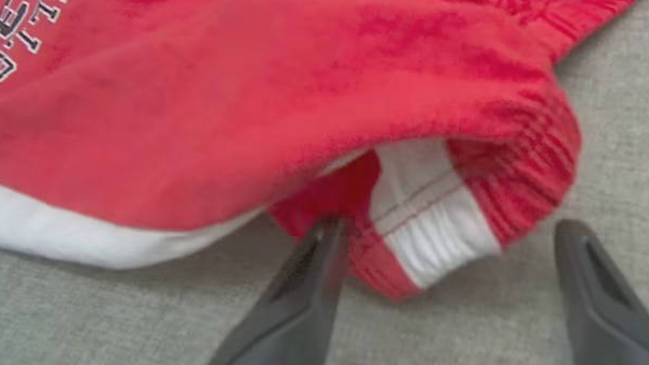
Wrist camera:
Report the depth difference of the surface at (4,19) with respect to the surface at (479,353). Tell me briefly.
Around 0.136 metres deeper.
If I'm looking through this camera, how far away is the surface at (534,18)? Tell me briefly.
Maybe 0.144 metres.
What distance separates the surface at (226,286) from the camera? Tell me briefly.
0.131 metres.
Depth reading at the surface at (27,264)? Tell me briefly.
0.159 metres, roughly.
does the surface at (363,126) sit closer to the lens than the surface at (38,155) does
Reply YES or NO.
YES
How far does the surface at (38,155) sit from the surface at (363,126)? Tell me briefly.
It comes to 0.113 metres.
What's the length of the vector from the surface at (4,19) to the surface at (534,18)? Tell me briefly.
Just about 0.202 metres.
